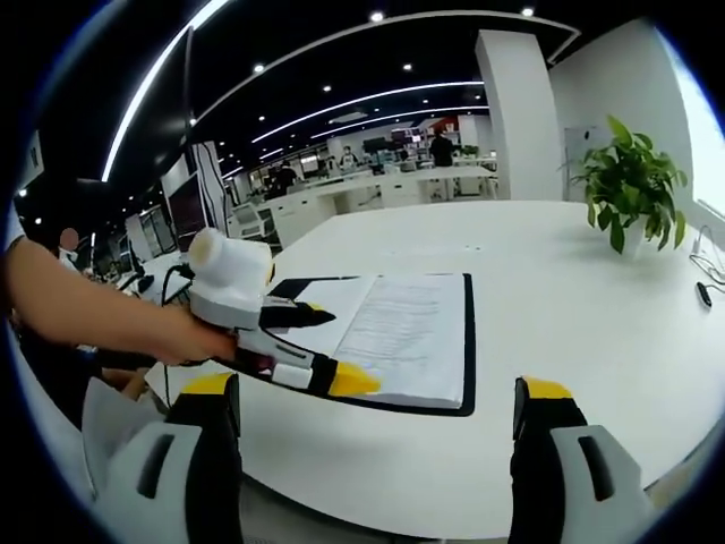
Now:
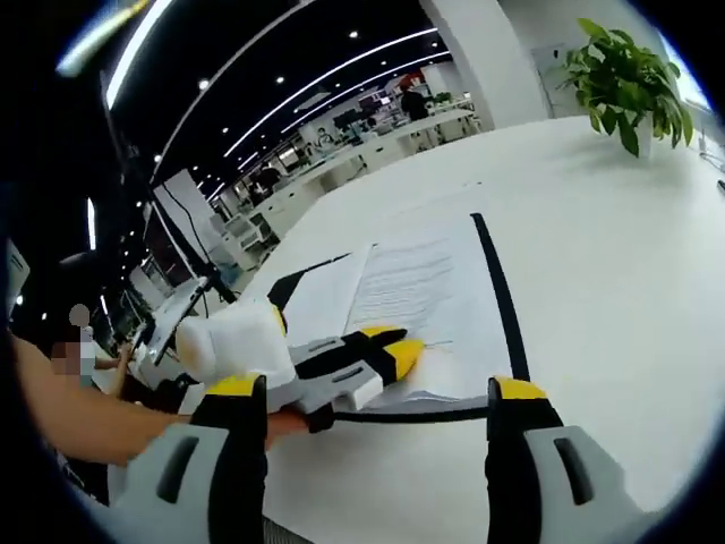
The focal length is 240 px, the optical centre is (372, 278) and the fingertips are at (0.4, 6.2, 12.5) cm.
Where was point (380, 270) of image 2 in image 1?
[380, 297]
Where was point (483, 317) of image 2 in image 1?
[451, 354]
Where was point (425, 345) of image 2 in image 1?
[405, 358]
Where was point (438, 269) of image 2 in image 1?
[427, 309]
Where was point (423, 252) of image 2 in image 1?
[417, 292]
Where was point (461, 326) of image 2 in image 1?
[435, 354]
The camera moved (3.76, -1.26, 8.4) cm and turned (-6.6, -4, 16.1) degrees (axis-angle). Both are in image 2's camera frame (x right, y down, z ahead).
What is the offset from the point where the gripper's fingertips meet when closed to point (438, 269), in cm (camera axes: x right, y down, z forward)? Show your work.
Match in image 1: (427, 309)
Lens distortion: small
Without the rotation = (427, 309) rotated by (6.6, 4, -16.1) degrees = (447, 263)
Shift in x = 447 - 438 = 9 px, too small to triangulate
Depth by eye ≈ 29.6 cm
Right of the camera ≈ 8.5 cm
Down from the camera ≈ -1.2 cm
From the fingertips = (right, down, depth) - fingertips = (8.5, -1.2, 29.6) - (0.4, 6.2, 12.5) = (8.1, -7.4, 17.1) cm
Would the fingertips close on that exact spot? no
